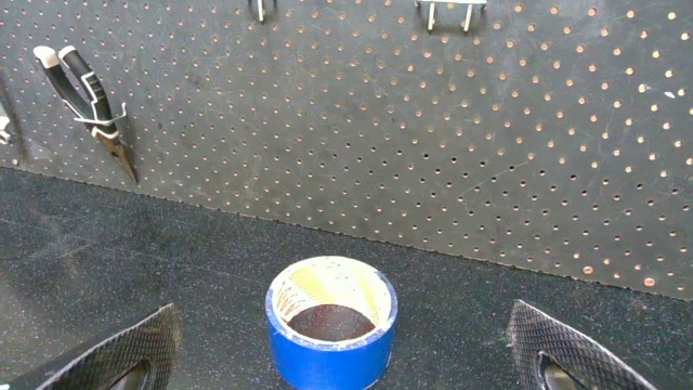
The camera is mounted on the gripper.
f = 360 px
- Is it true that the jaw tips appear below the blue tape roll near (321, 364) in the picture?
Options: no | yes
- no
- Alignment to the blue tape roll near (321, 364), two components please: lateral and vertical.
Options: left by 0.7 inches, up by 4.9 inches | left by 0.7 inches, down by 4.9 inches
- left by 0.7 inches, down by 4.9 inches
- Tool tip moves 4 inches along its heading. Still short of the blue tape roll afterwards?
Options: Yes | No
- No
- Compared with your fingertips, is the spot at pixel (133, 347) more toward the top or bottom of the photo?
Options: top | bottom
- bottom
